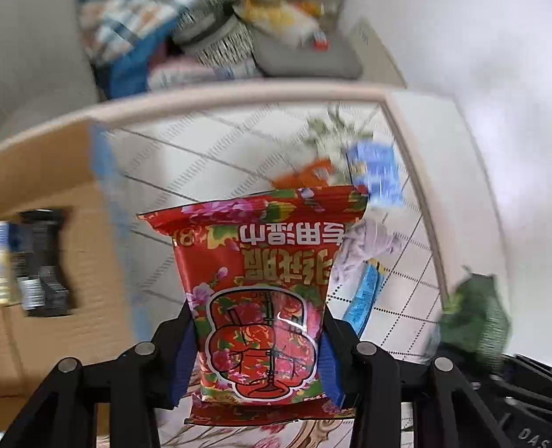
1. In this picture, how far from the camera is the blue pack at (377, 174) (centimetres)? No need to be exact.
Approximately 35 centimetres.
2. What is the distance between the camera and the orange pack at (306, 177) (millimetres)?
Approximately 332 millimetres.
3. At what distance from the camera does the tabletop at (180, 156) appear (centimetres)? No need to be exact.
30 centimetres, roughly.
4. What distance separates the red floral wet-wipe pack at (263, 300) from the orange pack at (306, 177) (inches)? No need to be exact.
Around 10 inches.
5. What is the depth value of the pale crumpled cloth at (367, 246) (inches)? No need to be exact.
It's 13 inches away.
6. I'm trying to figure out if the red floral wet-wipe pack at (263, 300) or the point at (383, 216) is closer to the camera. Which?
The red floral wet-wipe pack at (263, 300) is closer.
